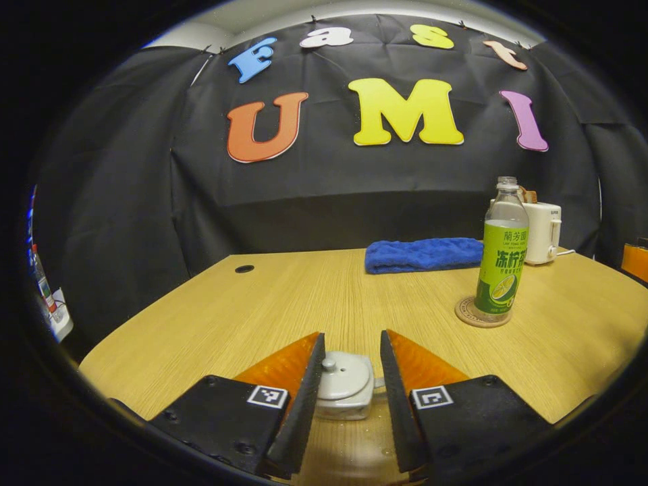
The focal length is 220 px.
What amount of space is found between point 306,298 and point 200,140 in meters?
0.772

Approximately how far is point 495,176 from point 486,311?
0.522 m

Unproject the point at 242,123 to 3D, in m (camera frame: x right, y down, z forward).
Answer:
(-0.308, -0.482, 0.625)

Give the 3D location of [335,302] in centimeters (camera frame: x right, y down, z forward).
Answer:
(1.7, 10.9, 33.4)

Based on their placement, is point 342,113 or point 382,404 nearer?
point 382,404

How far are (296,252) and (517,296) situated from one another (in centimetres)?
58.7

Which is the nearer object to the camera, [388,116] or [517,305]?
[517,305]

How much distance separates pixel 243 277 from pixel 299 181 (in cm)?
34.1

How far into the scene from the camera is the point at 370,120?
53.3cm

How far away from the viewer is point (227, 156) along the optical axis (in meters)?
0.650

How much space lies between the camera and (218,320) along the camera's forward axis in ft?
0.962

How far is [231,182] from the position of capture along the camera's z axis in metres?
0.658

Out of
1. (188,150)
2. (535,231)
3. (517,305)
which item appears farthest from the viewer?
(188,150)

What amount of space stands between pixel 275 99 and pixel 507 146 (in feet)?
2.650

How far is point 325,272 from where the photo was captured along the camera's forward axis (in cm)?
47.2

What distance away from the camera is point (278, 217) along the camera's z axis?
2.102 ft

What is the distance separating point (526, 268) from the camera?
1.014 feet

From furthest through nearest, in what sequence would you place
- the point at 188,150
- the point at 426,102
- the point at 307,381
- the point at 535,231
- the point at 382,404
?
the point at 188,150 > the point at 426,102 > the point at 535,231 > the point at 382,404 > the point at 307,381

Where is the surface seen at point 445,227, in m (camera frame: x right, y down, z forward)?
(0.345, -0.054, 0.546)

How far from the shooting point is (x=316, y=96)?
560 millimetres

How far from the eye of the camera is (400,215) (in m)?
0.564

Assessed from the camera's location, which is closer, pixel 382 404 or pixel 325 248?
pixel 382 404

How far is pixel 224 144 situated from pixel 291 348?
789 millimetres
